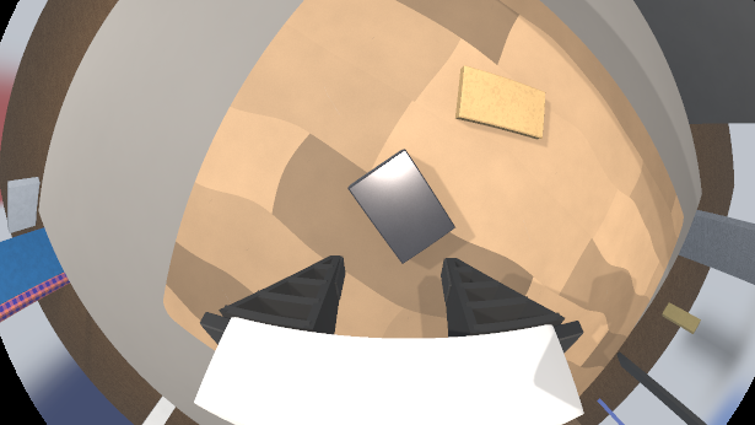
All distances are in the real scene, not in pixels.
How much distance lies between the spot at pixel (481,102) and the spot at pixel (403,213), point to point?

about 0.078 m

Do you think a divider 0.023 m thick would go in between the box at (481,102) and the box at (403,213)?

yes

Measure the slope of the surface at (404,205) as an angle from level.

about 0°

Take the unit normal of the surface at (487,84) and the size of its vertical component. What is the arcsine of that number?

about 90°

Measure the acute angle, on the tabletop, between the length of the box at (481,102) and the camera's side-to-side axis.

about 8°

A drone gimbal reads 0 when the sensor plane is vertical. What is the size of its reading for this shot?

about 78°

